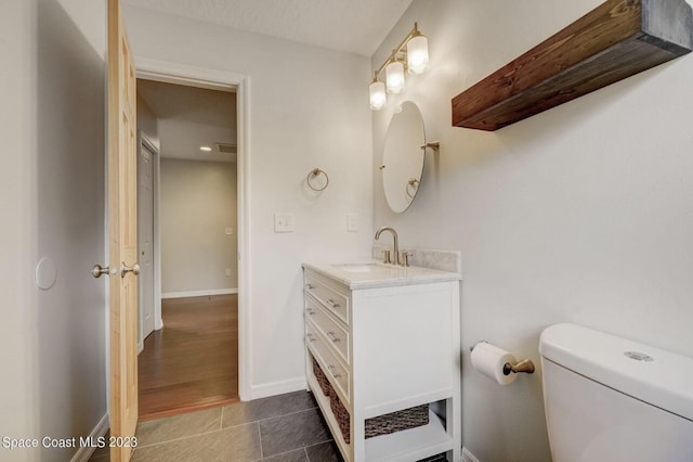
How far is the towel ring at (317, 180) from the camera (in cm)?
202.3
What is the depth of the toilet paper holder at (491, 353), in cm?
100.4
